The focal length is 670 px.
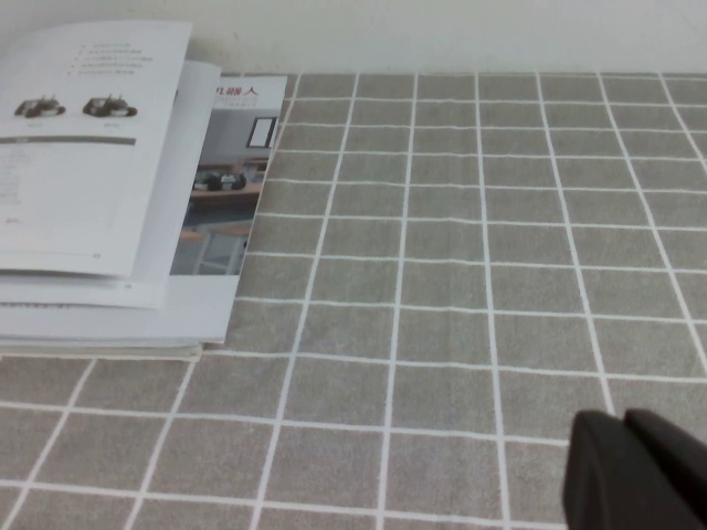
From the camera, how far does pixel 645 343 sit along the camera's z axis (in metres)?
0.329

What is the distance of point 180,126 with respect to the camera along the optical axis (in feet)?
1.490

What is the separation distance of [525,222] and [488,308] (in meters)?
0.079

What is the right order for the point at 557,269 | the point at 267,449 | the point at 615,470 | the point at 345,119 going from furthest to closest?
the point at 345,119
the point at 557,269
the point at 267,449
the point at 615,470

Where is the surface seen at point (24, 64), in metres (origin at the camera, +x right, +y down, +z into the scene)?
(-0.226, -0.149, 0.467)

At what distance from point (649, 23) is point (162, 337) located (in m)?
0.428

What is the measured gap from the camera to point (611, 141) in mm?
461

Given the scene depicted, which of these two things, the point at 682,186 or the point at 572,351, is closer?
the point at 572,351

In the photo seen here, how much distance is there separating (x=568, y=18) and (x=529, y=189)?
6.83 inches

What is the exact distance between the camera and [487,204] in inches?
16.24

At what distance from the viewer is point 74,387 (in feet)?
1.030

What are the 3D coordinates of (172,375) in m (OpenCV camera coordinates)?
(-0.085, 0.046, 0.319)

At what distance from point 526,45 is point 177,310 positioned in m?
0.356

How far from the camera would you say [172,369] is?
32.1 cm

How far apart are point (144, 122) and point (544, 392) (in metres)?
0.284

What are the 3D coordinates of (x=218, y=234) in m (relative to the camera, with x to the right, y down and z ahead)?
(-0.075, -0.025, 0.378)

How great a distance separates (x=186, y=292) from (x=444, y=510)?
0.547ft

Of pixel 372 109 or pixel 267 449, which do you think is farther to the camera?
pixel 372 109

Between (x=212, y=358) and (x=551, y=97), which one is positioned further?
(x=551, y=97)

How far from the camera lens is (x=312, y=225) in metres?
0.401

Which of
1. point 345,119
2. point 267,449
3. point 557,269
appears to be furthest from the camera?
point 345,119

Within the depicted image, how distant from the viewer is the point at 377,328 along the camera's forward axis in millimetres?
337

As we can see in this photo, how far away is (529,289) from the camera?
14.05 inches
